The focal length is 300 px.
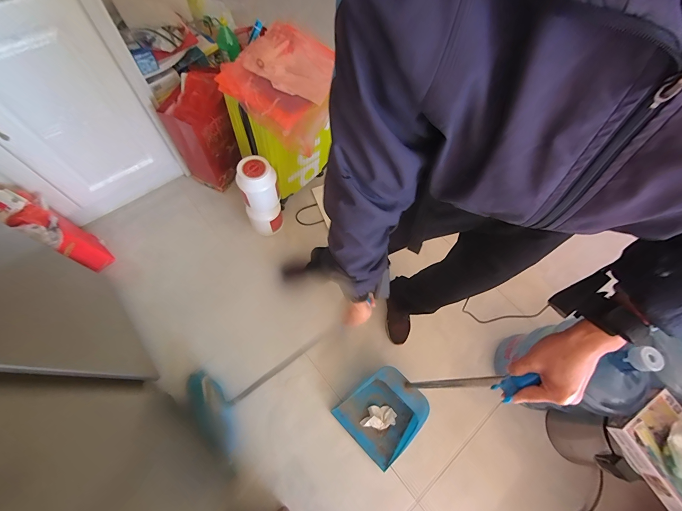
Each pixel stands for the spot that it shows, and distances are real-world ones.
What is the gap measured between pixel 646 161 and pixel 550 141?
0.06m

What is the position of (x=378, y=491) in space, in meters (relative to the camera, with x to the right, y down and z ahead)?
(0.121, 0.749, 0.944)

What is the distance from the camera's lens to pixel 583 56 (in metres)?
0.16

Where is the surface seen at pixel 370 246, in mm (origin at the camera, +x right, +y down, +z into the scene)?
(42, -13, 418)

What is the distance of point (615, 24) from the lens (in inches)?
5.24

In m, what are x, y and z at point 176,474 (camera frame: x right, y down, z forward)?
(-0.465, 0.618, 0.838)

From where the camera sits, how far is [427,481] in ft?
3.17

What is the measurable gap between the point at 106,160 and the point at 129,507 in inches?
43.88

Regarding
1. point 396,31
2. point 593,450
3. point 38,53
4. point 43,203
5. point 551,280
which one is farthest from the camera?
point 551,280

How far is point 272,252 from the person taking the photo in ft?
4.22

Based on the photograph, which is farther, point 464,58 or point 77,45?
point 77,45

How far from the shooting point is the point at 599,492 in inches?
36.55

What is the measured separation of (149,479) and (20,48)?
1.18 metres

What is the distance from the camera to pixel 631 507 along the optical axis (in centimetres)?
87.8

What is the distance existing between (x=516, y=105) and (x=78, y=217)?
1552 millimetres

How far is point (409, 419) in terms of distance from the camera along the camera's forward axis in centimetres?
100.5

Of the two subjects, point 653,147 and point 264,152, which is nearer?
point 653,147

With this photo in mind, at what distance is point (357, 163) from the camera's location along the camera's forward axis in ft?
1.00

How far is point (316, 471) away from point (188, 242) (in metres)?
0.97

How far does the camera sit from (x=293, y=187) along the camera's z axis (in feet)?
4.07

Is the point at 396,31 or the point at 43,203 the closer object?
the point at 396,31

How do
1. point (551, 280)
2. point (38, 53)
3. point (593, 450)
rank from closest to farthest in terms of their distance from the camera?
point (38, 53) < point (593, 450) < point (551, 280)

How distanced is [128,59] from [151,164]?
39.5 cm
